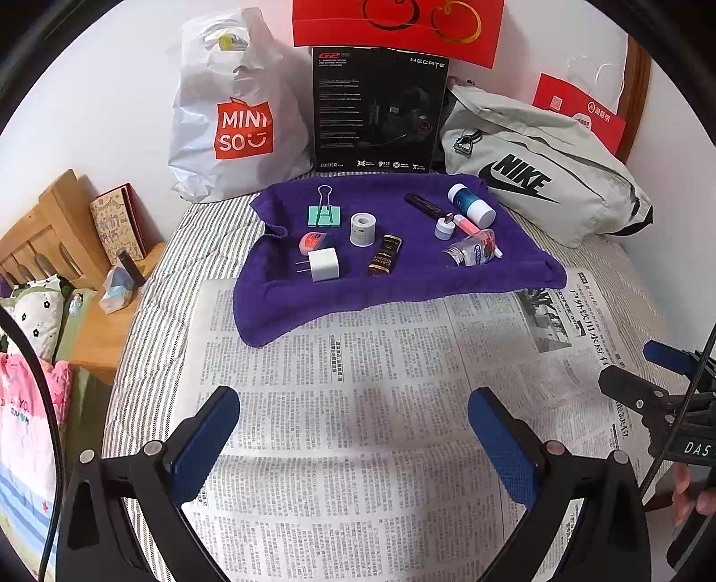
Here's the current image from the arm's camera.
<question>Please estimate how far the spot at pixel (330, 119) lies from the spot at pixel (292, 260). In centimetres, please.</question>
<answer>25.7 cm</answer>
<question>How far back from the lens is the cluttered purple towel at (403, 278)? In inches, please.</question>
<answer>10.0 in</answer>
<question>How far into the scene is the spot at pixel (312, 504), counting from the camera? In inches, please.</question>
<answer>6.4 in</answer>
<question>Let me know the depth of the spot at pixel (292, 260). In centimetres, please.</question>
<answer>30.9 cm</answer>
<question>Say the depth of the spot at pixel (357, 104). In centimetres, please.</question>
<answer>34.4 cm</answer>
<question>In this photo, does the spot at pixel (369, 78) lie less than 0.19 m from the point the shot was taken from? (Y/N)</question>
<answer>N</answer>
